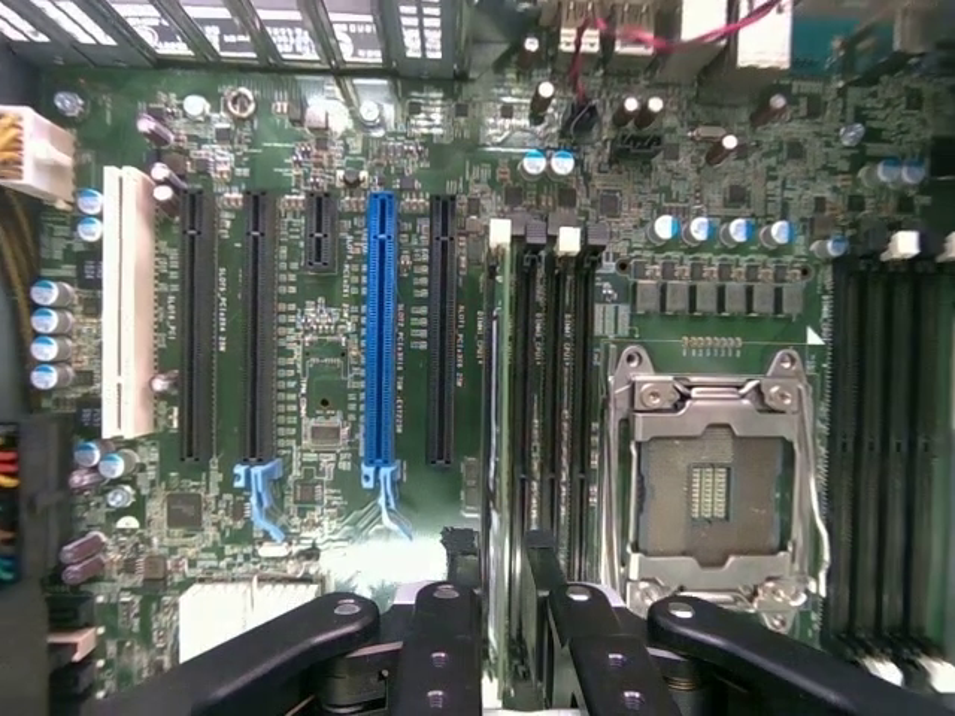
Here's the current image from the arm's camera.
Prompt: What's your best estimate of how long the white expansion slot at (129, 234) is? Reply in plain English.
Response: The longest measurement of the white expansion slot at (129, 234) is around 8.5 cm.

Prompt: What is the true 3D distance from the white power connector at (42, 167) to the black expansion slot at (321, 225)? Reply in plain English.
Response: The distance from the white power connector at (42, 167) to the black expansion slot at (321, 225) is 8.6 cm.

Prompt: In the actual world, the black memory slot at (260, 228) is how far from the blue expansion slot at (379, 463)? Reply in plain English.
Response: The black memory slot at (260, 228) and the blue expansion slot at (379, 463) are 8.6 cm apart.

